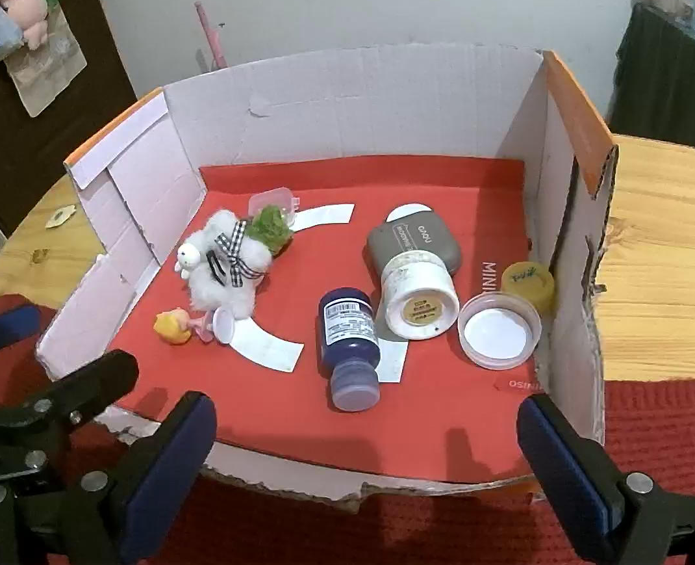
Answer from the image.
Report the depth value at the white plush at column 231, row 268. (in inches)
Estimated at 9 in.
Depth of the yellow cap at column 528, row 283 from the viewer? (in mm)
Estimated at 195 mm.
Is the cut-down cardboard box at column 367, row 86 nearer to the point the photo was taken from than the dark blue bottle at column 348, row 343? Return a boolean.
false
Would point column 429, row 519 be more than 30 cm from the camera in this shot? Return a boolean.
false
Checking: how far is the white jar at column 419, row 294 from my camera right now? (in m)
Approximately 0.18 m.
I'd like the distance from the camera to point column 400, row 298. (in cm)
The depth is 18 cm.
